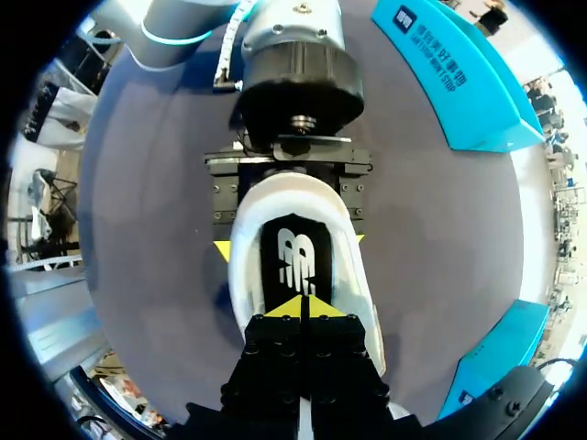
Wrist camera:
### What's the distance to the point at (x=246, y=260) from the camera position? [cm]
10.5 cm

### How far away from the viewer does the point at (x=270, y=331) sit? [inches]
3.0 in

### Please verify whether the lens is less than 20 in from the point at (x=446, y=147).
Yes

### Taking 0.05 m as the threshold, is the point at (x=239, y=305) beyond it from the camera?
Yes

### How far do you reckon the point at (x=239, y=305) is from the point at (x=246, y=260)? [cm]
3.1 cm

